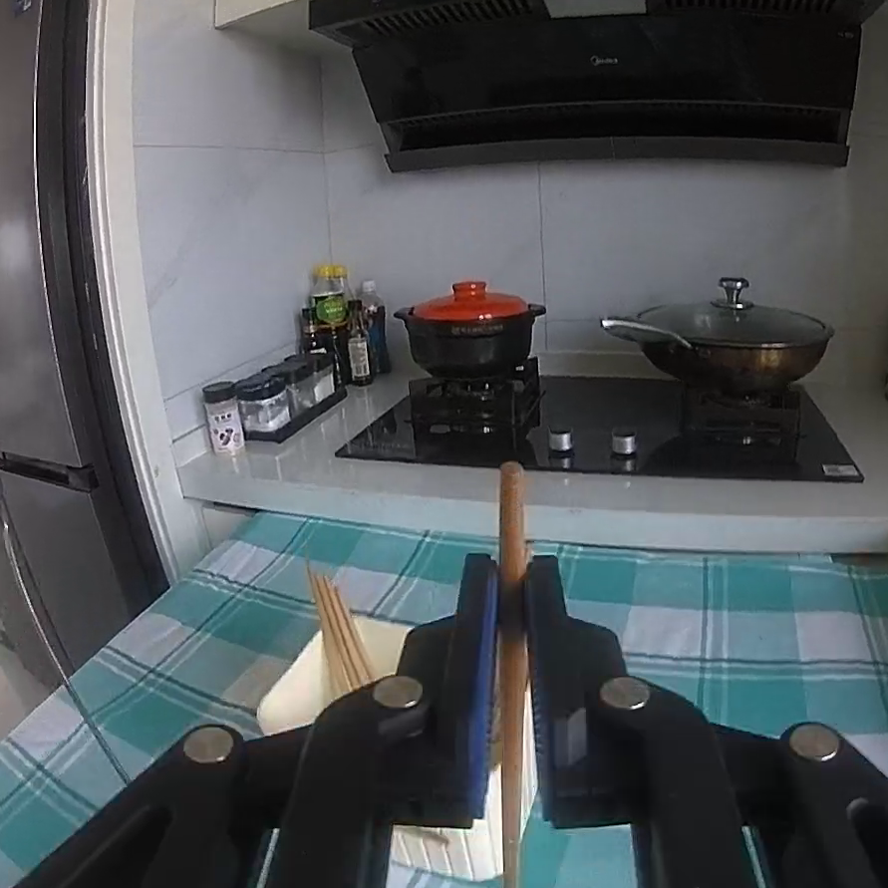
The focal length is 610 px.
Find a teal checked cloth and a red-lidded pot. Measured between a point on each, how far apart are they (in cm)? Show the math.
Teal checked cloth: at (768, 617), depth ≈ 56.7 cm
Red-lidded pot: at (469, 333), depth ≈ 93.5 cm
Offset in the image plane ≈ 46.5 cm
Depth offset = 93.5 - 56.7 = 36.8 cm
Straight-line distance = √(offset in the image plane² + depth offset²) = √(46.5² + 36.8²) = 59.3 cm
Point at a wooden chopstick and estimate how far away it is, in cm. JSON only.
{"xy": [511, 677], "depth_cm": 11.5}
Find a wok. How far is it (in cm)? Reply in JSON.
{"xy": [729, 343], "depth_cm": 78.0}
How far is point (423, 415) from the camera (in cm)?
98.5
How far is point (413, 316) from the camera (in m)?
0.969
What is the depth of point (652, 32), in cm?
84.5
